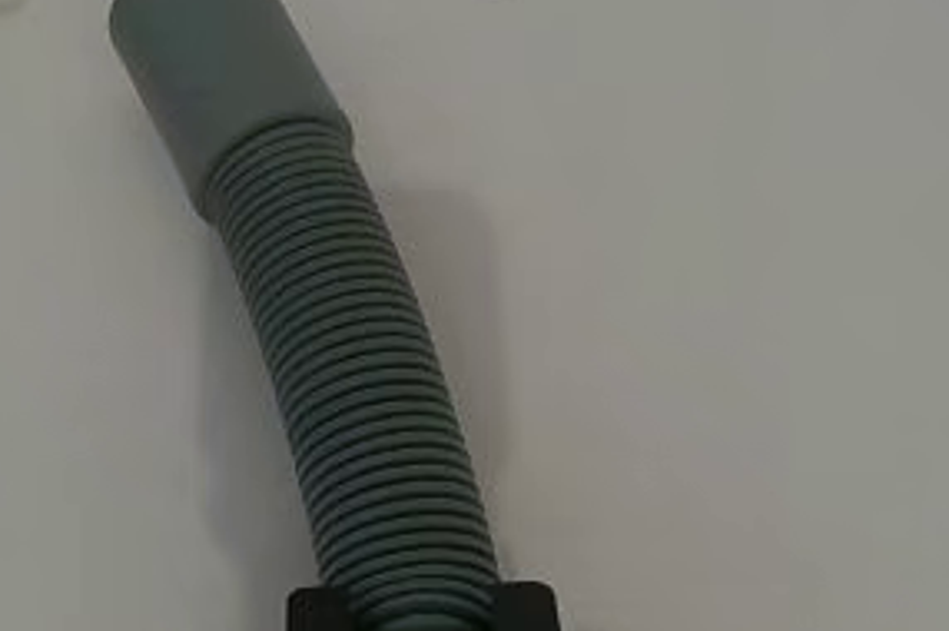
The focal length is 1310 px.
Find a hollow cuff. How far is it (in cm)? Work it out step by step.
Pixel: (204, 48)
Edge pixels: (146, 108), (292, 29)
Apparent span = √((292 − 146)² + (108 − 29)²) = 166 px
Actual span ≈ 2.5 cm
Distance = focal length × actual span ÷ apparent span = 1310 × 2.5 ÷ 166 = 19.7 cm
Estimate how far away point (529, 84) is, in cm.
21.8
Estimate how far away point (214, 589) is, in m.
0.186
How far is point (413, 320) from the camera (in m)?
0.180
